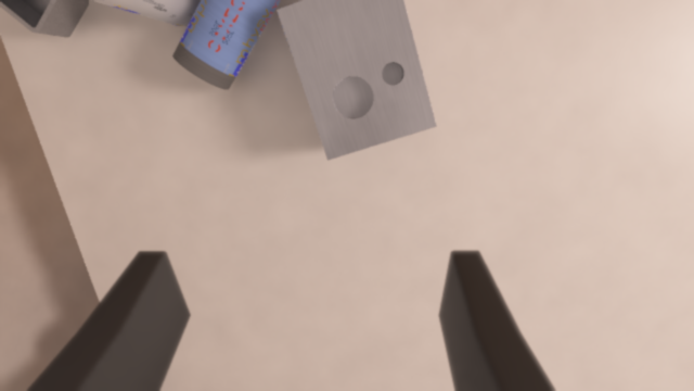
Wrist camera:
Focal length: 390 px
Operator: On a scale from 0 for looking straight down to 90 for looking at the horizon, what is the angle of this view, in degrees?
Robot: 16 deg
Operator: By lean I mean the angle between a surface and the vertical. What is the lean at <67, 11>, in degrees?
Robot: 0 deg
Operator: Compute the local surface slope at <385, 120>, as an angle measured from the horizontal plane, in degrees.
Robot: 0 deg
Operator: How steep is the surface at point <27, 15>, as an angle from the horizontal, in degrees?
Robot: 89 deg
